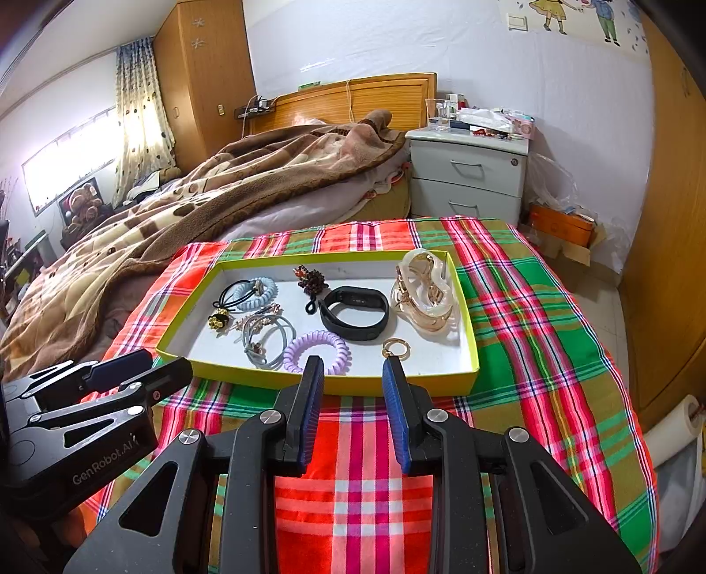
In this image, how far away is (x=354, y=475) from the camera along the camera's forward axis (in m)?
0.15

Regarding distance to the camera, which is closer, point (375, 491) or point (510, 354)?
point (375, 491)

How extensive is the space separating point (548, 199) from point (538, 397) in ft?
3.29

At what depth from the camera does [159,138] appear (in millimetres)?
1693

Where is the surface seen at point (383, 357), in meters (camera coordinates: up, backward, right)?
(-0.050, -0.220, 0.027)

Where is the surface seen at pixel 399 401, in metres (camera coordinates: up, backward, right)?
(-0.036, -0.087, 0.017)

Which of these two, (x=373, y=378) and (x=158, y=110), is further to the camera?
(x=158, y=110)

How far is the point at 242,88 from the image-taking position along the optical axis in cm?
152.0

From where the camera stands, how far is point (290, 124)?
150.5 centimetres

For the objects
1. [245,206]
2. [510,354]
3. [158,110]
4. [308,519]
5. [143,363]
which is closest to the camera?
[308,519]

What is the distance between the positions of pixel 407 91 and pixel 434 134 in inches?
19.55

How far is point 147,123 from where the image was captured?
60.38 inches

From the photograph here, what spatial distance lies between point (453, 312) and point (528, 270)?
0.14m

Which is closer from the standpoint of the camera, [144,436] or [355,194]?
[144,436]

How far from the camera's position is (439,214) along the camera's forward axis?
88.4 cm

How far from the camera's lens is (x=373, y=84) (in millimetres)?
1057

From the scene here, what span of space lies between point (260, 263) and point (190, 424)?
199 mm

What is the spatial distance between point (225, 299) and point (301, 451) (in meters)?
0.28

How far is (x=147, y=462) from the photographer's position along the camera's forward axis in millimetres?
149

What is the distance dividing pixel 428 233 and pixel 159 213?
87.8 centimetres

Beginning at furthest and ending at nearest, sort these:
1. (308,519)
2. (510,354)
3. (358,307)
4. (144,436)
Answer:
(358,307) → (510,354) → (308,519) → (144,436)

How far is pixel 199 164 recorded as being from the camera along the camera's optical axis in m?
1.69

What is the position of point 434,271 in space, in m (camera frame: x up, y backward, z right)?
(0.024, -0.244, 0.078)
